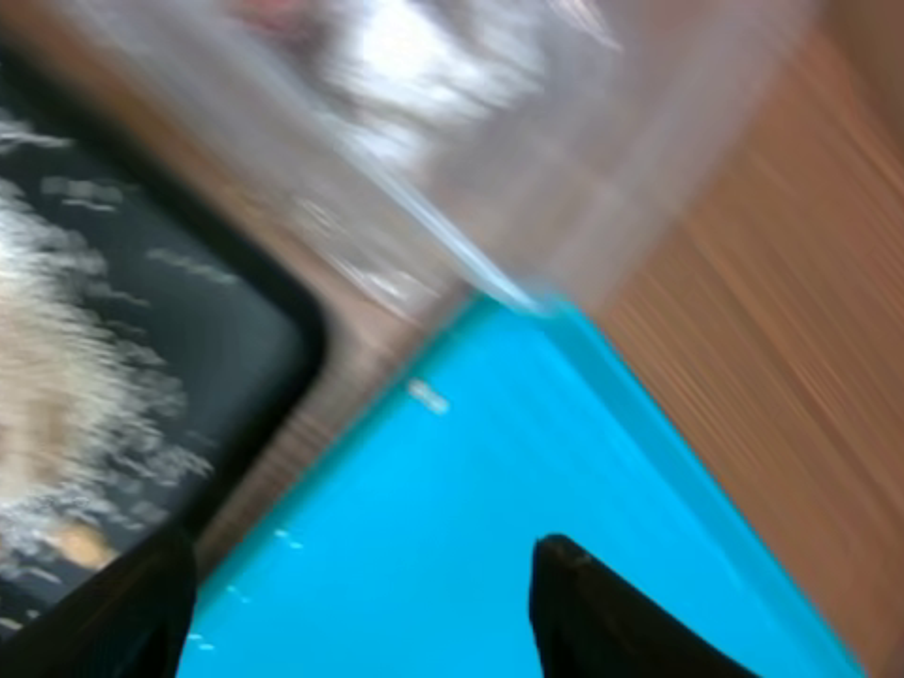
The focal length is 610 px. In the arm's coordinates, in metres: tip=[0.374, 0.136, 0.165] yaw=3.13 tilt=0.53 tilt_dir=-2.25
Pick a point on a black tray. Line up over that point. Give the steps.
Black tray: pixel (232, 326)
Going straight down, the gripper lands at: (224, 404)
Gap right in the picture ≈ 0.004 m
Gap up in the picture ≈ 0.033 m
Picture right, in the arm's axes = (cos(yaw), sin(yaw)) = (cos(3.13), sin(3.13)) = (-1.000, 0.012)
Picture up, in the arm's axes = (-sin(yaw), cos(yaw)) = (-0.012, -1.000)
Move = gap right × picture right + gap up × picture up = 0.004 × (-1.000, 0.012) + 0.033 × (-0.012, -1.000) = (-0.004, -0.033) m
New position = tip + move = (0.374, 0.136) + (-0.004, -0.033) = (0.370, 0.103) m
Distance to move = √((-0.004)² + (-0.033)²) = 0.033 m
Lined up before moving (within 0.02 m)? 0.033 ≥ 0.02, so no
